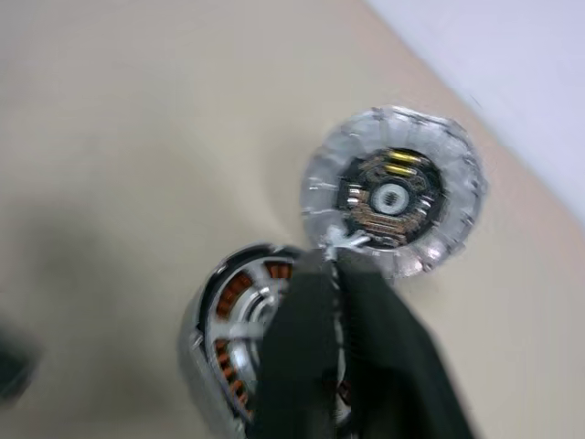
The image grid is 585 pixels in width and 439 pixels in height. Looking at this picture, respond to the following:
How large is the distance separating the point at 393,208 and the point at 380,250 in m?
0.024

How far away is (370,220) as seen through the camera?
19.3cm

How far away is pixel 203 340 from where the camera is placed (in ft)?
0.464

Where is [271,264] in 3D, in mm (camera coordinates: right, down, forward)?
(-8, 22, 181)

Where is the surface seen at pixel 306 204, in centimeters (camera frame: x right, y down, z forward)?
(0.9, -0.8, 18.6)

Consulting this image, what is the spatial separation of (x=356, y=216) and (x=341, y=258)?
108 mm

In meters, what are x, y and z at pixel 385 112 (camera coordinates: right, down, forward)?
(0.045, -0.051, 0.170)

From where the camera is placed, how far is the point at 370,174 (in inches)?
7.25

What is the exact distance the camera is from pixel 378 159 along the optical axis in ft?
0.592

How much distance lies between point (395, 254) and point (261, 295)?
0.076 m

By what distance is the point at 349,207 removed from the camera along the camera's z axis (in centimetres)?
19.0

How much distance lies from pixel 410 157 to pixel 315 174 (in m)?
0.048

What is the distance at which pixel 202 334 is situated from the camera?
14.3 cm

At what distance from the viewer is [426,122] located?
171 millimetres

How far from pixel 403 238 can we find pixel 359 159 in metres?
0.050

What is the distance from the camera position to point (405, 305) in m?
0.071

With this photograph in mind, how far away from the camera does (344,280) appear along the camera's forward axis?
0.257 ft
